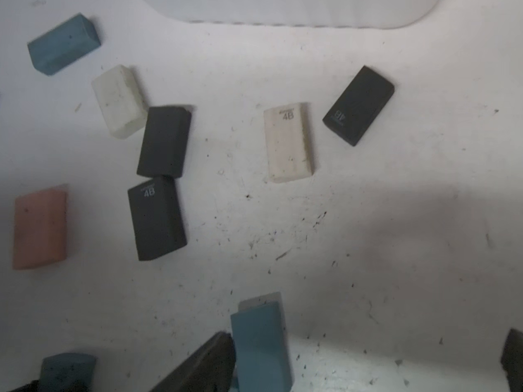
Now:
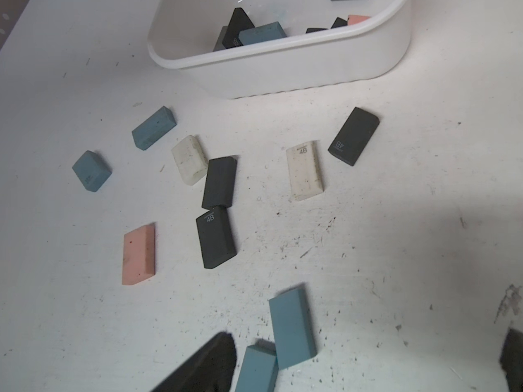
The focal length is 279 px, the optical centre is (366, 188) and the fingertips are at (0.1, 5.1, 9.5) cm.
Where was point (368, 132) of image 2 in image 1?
[378, 103]
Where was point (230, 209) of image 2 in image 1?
[178, 180]
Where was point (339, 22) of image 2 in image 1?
out of view
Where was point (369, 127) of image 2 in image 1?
[380, 96]
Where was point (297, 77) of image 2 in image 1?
[284, 6]
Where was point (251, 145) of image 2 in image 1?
[212, 94]
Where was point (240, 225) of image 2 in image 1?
[192, 205]
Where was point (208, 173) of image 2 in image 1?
[149, 125]
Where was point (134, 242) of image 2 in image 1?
[31, 211]
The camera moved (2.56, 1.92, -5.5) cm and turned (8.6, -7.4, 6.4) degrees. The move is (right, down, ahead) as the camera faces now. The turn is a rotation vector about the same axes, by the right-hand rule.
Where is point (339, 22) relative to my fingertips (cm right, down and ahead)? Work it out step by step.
In image 1: out of view, so can't triangulate
Depth by eye: about 27.1 cm
Right of the camera: about -2.6 cm
Down from the camera: about -15.1 cm
From the fingertips = (right, down, depth) - fingertips = (-2.6, -15.1, 27.1) - (0.1, 5.1, 9.5) = (-2.7, -20.2, 17.6) cm
Between the fingers? no
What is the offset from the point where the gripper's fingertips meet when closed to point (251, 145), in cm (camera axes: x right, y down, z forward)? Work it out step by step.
In image 1: (212, 94)
Lens distortion: small, but non-square pixels can throw off triangulation
Depth by eye: about 27.2 cm
Right of the camera: about -11.2 cm
Down from the camera: about -3.9 cm
From the fingertips = (right, down, depth) - fingertips = (-11.2, -3.9, 27.2) - (0.1, 5.1, 9.5) = (-11.3, -9.0, 17.7) cm
Between the fingers? no
